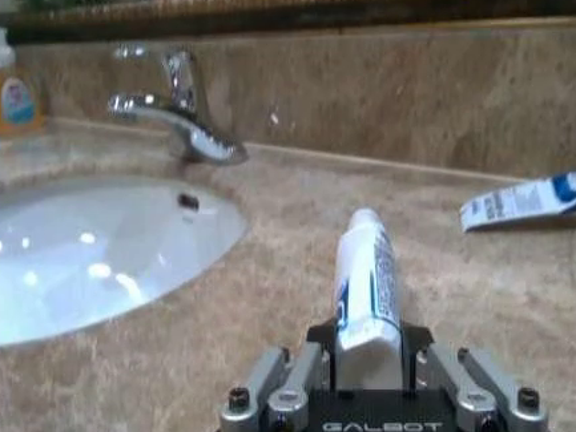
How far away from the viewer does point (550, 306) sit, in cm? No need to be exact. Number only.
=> 26
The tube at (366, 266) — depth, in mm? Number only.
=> 237
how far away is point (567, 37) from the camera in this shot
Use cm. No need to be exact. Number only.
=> 39
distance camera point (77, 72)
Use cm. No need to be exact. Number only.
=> 96
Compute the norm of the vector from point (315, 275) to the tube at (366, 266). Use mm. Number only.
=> 108
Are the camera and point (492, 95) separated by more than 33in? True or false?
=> False.
